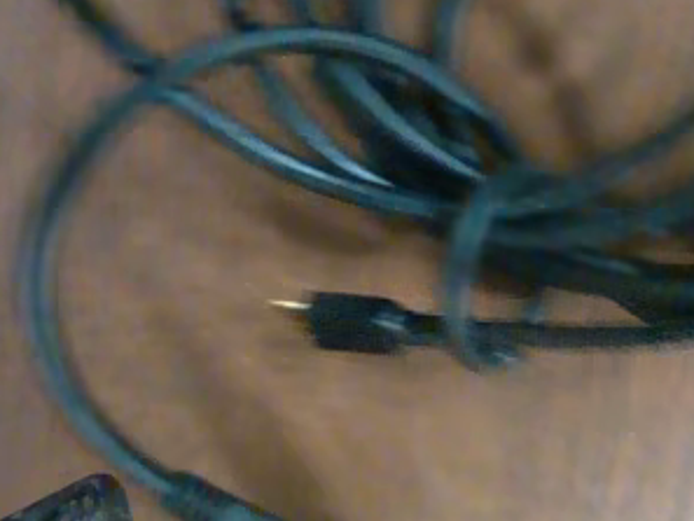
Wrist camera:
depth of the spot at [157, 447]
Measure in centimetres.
21.7 cm

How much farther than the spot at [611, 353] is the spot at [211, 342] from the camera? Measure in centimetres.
3.4 cm

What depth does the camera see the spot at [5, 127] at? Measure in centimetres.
21.6 cm

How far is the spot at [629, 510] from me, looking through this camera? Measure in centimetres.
17.6 cm

